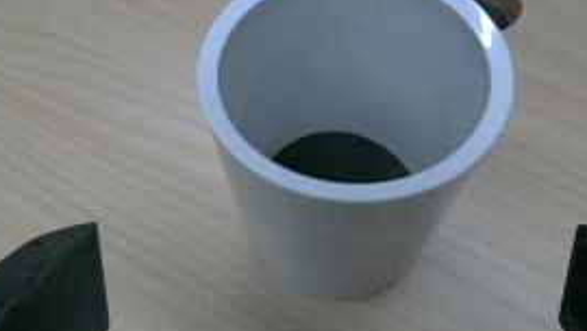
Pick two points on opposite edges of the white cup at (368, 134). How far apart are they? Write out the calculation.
Real size: about 8.3 cm
Edges: (210, 31), (456, 192)
Size in pixels = sqrt((456 - 210)^2 + (192 - 31)^2) = 294 px
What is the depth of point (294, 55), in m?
0.170
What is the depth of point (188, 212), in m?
0.220
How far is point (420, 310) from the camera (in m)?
0.196
